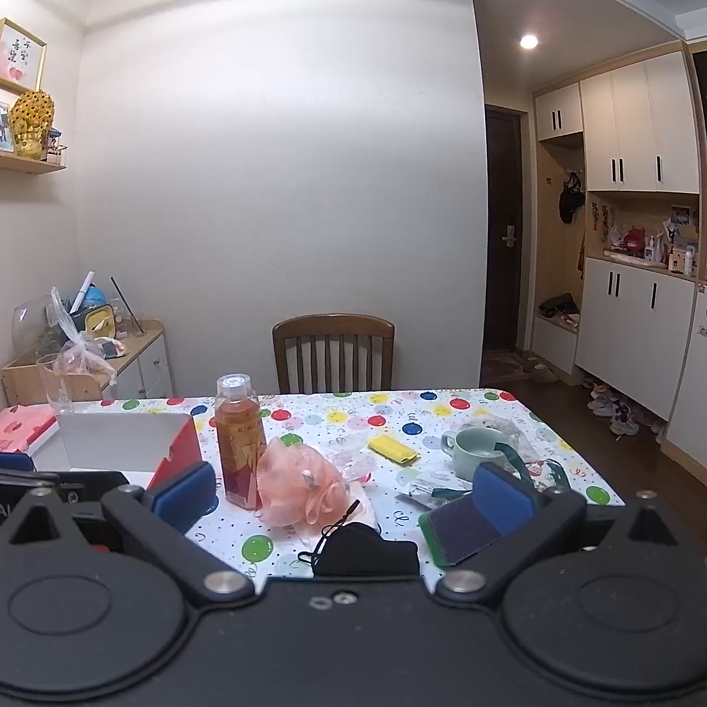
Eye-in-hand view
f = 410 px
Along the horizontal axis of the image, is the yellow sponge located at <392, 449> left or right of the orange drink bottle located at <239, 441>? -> Right.
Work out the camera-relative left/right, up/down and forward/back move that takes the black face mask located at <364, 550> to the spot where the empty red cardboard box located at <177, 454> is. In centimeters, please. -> Left 25.1 centimeters, up 8.8 centimeters, forward 8.2 centimeters.
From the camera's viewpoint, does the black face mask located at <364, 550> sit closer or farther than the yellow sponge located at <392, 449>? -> Closer.
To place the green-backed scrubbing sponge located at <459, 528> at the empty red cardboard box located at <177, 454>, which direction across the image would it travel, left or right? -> Left.
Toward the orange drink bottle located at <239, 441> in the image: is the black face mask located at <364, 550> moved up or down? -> Up.
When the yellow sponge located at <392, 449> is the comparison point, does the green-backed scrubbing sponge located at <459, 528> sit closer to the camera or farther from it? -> Closer.
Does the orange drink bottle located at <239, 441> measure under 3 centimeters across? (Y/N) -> N.
